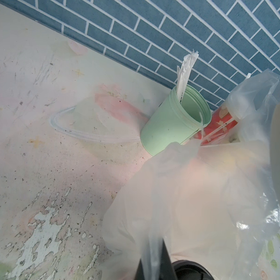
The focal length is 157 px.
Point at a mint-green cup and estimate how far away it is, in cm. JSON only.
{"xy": [174, 121], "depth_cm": 32.2}
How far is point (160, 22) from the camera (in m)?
0.46
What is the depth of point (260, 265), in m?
0.47
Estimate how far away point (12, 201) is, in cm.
24.0
